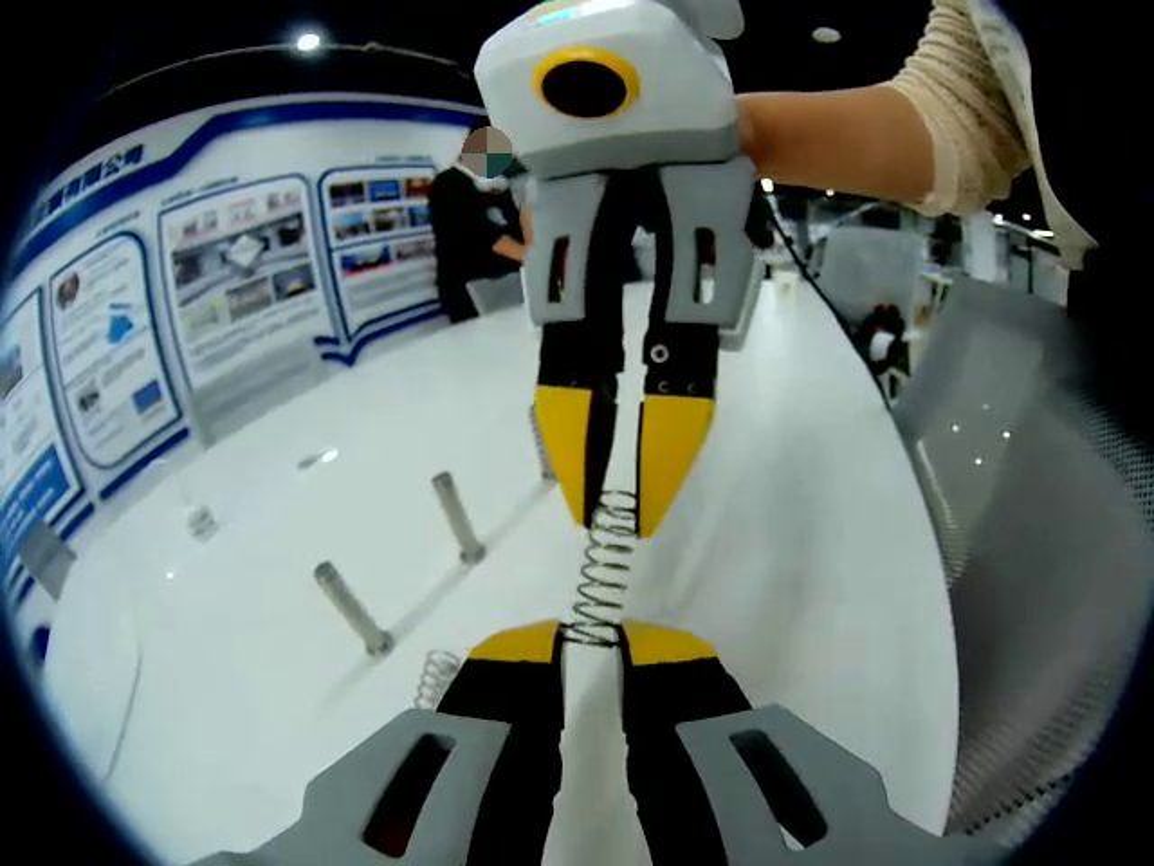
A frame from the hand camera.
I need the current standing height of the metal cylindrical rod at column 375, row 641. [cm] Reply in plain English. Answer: Its top is 5.8 centimeters up.
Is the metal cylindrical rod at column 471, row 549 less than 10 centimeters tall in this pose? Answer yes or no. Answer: yes
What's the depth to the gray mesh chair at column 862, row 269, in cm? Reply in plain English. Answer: I'd say 105.1 centimeters.
